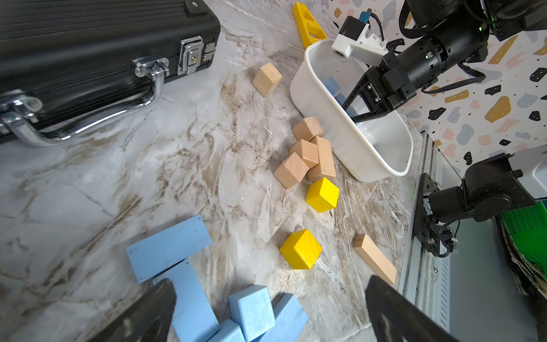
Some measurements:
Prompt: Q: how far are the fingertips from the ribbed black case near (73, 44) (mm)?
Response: My estimate: 199 mm.

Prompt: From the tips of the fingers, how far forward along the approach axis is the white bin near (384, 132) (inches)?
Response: The white bin near (384, 132): 13.4 in.

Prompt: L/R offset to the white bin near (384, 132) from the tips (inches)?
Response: Maybe 9.5 in right.

